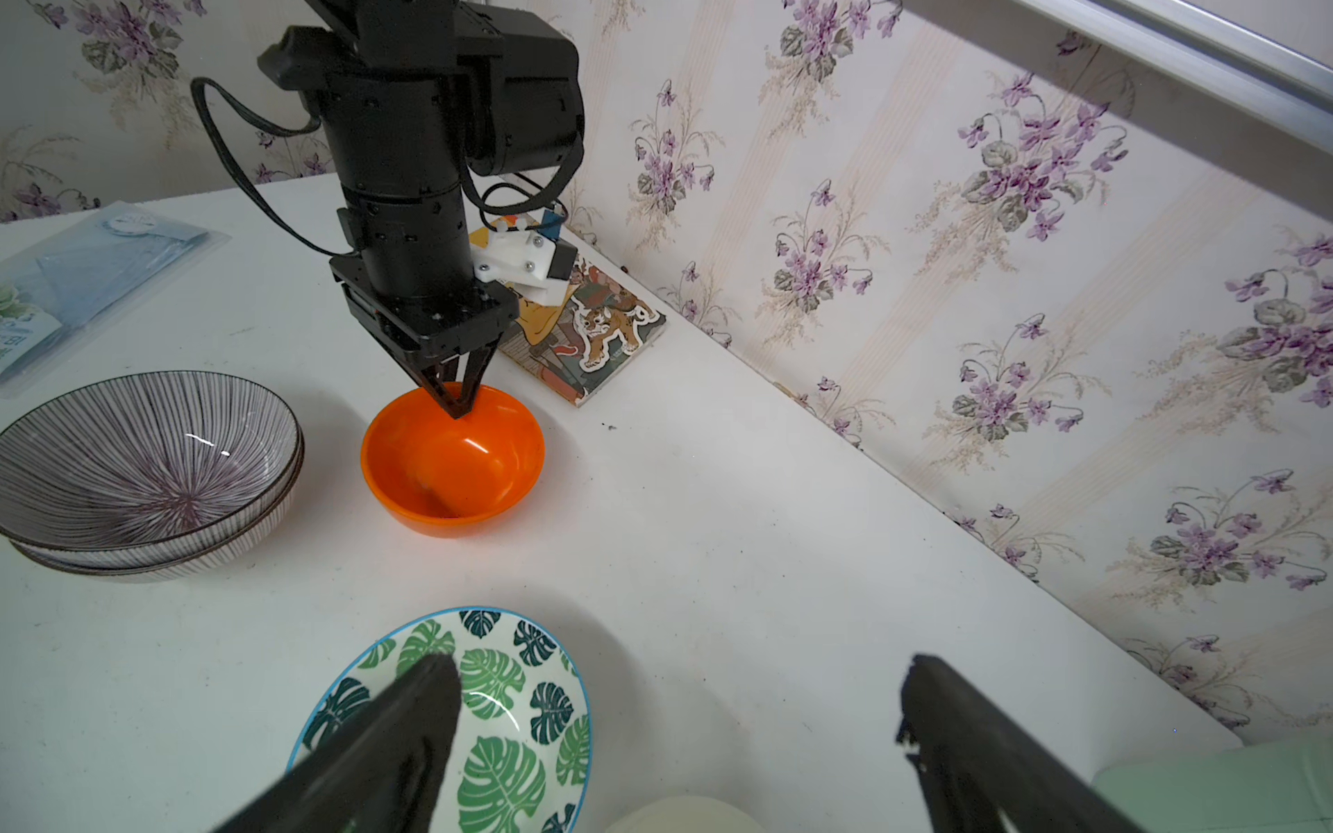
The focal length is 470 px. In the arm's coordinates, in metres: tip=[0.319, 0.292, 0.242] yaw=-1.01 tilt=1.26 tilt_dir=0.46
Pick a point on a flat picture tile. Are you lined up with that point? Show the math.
Flat picture tile: at (584, 324)
Where the gripper would land, going straight down: (558, 807)
Gap right in the picture ≈ -0.036 m, ignoring height (the point only appears right of the landing spot because of the viewpoint)
Gap up in the picture ≈ 0.389 m
Picture right, in the arm's axes = (cos(yaw), sin(yaw)) = (cos(-1.01), sin(-1.01)) = (0.532, -0.847)
Picture up, in the arm's axes = (-sin(yaw), cos(yaw)) = (0.847, 0.532)
Move = gap right × picture right + gap up × picture up = -0.036 × (0.532, -0.847) + 0.389 × (0.847, 0.532) = (0.310, 0.237) m
Goal = tip + move = (0.319, 0.292) + (0.310, 0.237) = (0.629, 0.529) m
Length of the move = √(0.310² + 0.237²) = 0.390 m
Lined up (within 0.02 m)? 0.390 ≥ 0.02, so no
